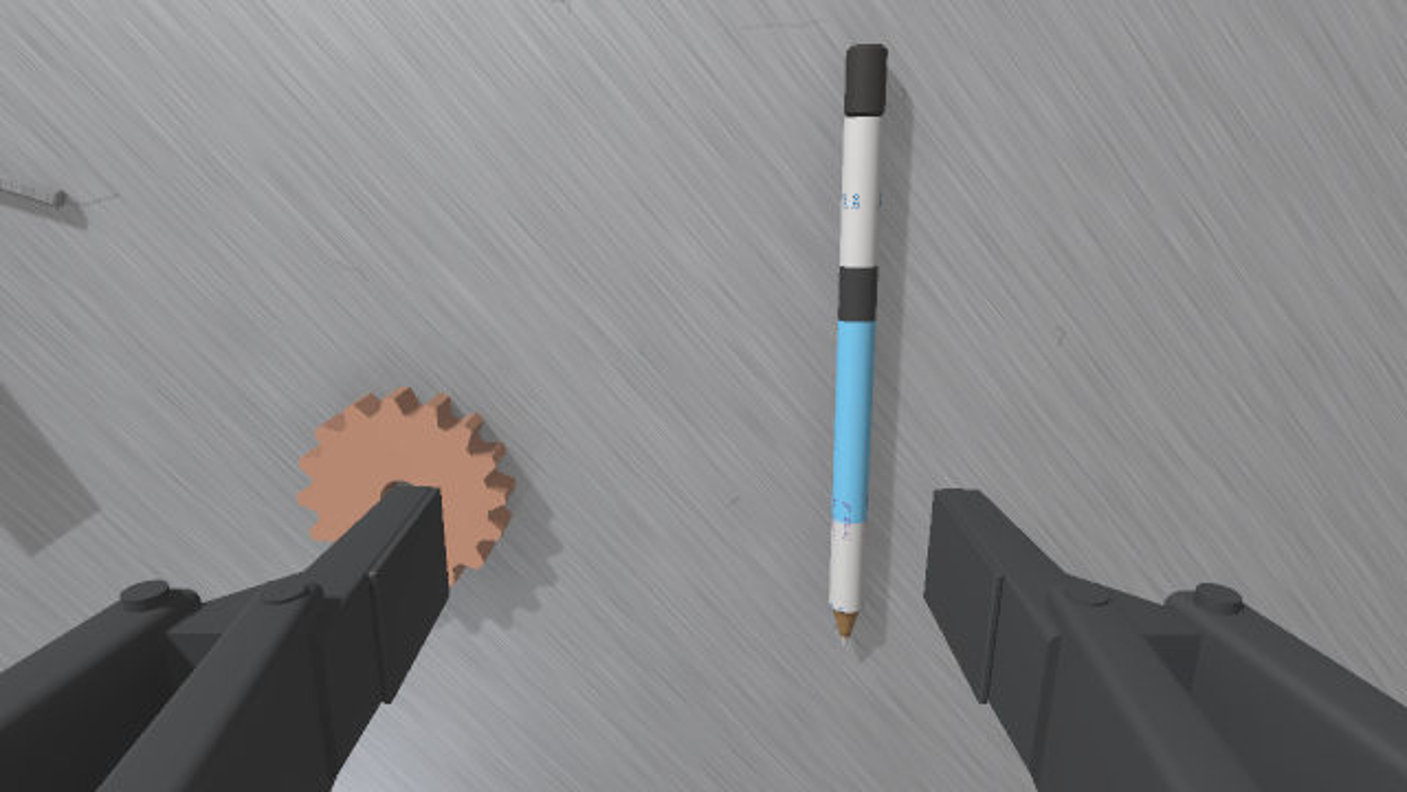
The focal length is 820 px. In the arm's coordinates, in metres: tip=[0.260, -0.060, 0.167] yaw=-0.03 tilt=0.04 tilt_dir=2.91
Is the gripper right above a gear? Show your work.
Gear: pixel (418, 458)
Spot straight below the gripper: (700, 405)
Error right in the picture ~ -0.068 m
Error up in the picture ~ -0.011 m
Picture right, in the arm's axes = (cos(yaw), sin(yaw)) = (cos(-0.03), sin(-0.03)) = (1.000, -0.030)
Picture up, in the arm's axes = (-sin(yaw), cos(yaw)) = (0.030, 1.000)
Move = error right * picture right + error up * picture up = -0.068 * (1.000, -0.030) + (-0.011) * (0.030, 1.000) = (-0.068, -0.009) m
Goal = tip + move = (0.260, -0.060) + (-0.068, -0.009) = (0.192, -0.069) m
Distance to move = sqrt((-0.068)**2 + (-0.009)**2) = 0.069 m
Lined up (within 0.02 m)? 0.069 >= 0.02, so no
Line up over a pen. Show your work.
Pen: pixel (856, 326)
Spot straight below the gripper: (700, 405)
Error right in the picture ~ 0.035 m
Error up in the picture ~ 0.022 m
Picture right, in the arm's axes = (cos(yaw), sin(yaw)) = (cos(-0.03), sin(-0.03)) = (1.000, -0.030)
Picture up, in the arm's axes = (-sin(yaw), cos(yaw)) = (0.030, 1.000)
Move = error right * picture right + error up * picture up = 0.035 * (1.000, -0.030) + 0.022 * (0.030, 1.000) = (0.036, 0.021) m
Goal = tip + move = (0.260, -0.060) + (0.036, 0.021) = (0.296, -0.039) m
Distance to move = sqrt(0.036**2 + 0.021**2) = 0.042 m
Lined up already (within 0.02 m)? 0.042 >= 0.02, so no
